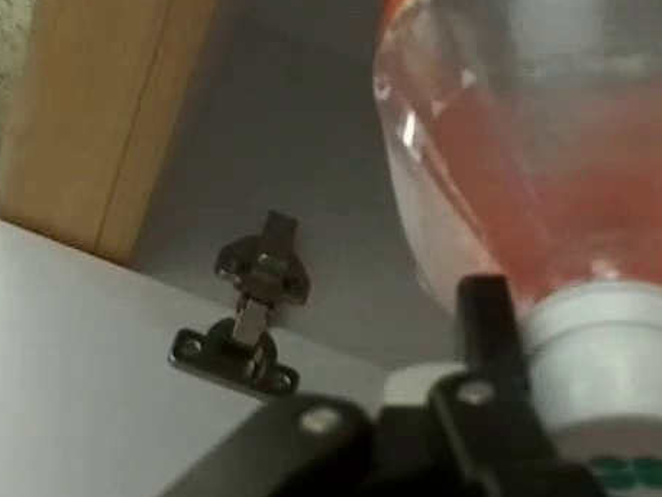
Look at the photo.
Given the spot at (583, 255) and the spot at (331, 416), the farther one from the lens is the spot at (583, 255).
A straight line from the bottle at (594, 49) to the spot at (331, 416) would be 84mm long.
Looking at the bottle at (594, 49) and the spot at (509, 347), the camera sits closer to the spot at (509, 347).
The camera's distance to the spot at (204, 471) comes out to 111mm.
